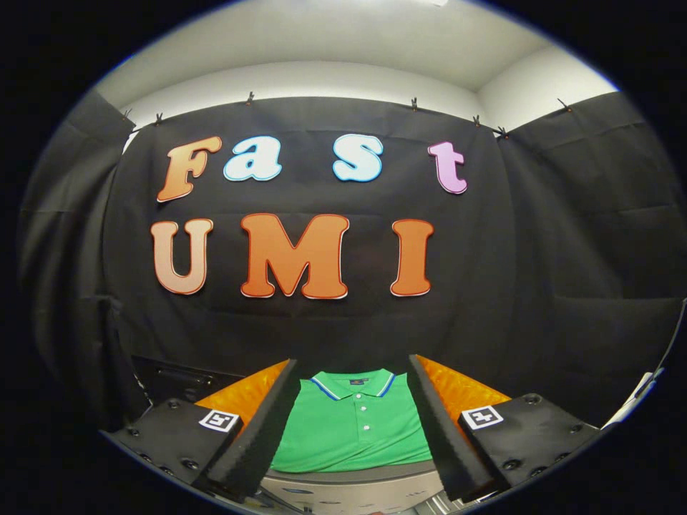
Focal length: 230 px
Locate the green polo shirt with one point.
Answer: (x=351, y=428)
What is the depth value of pixel (x=185, y=206), in m?
Answer: 0.715
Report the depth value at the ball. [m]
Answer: No ball visible.
